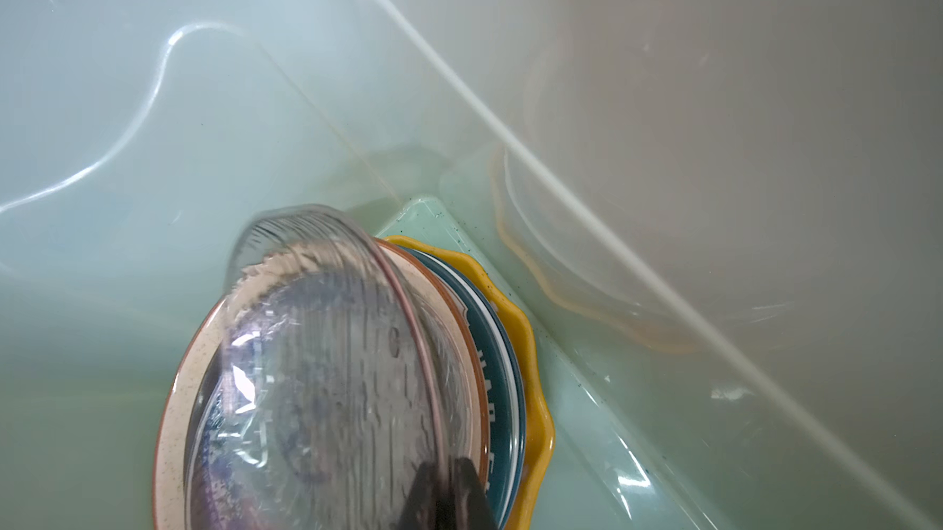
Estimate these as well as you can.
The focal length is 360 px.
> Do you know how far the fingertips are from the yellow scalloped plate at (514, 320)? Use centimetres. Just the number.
10
